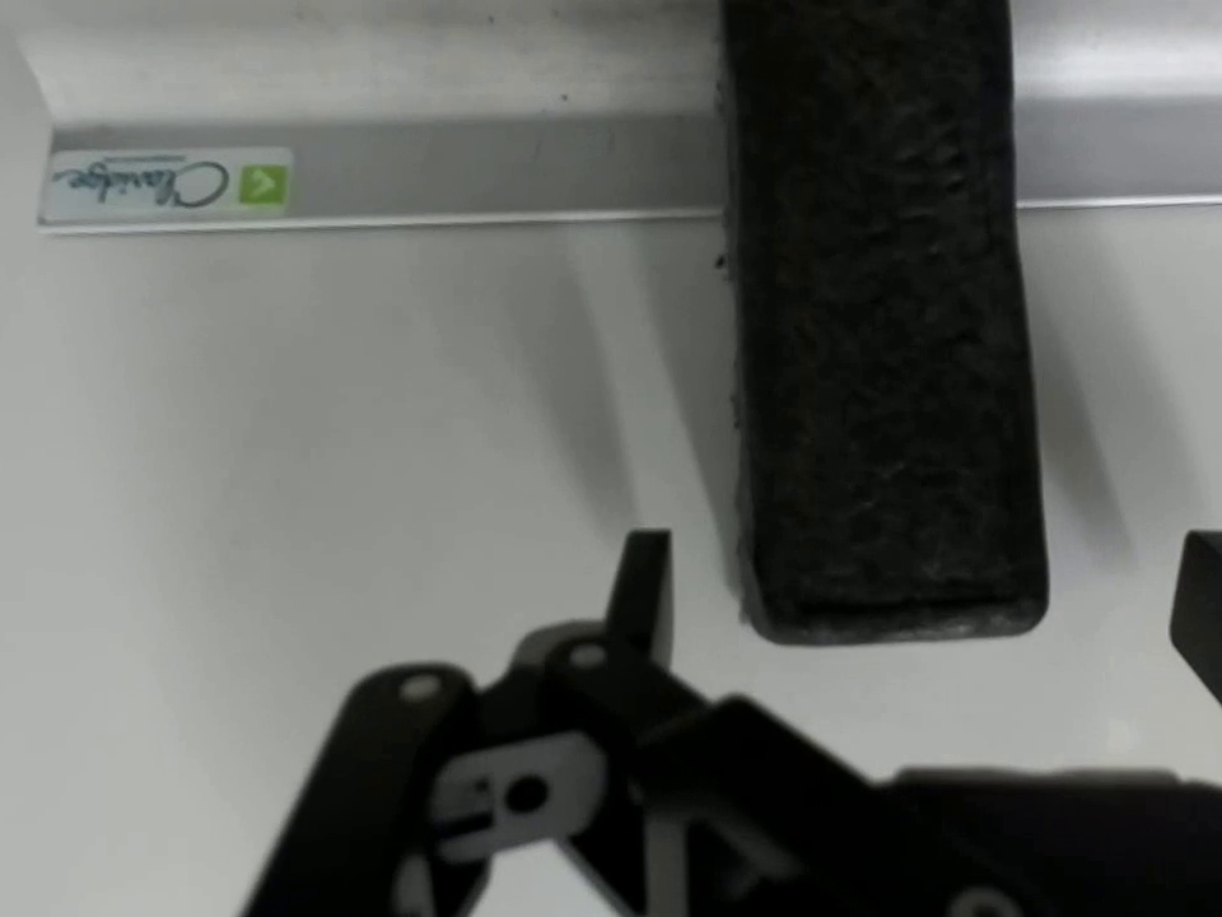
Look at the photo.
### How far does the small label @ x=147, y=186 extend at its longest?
Looks like 5.4cm.

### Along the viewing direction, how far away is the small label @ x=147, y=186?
20.5cm or so.

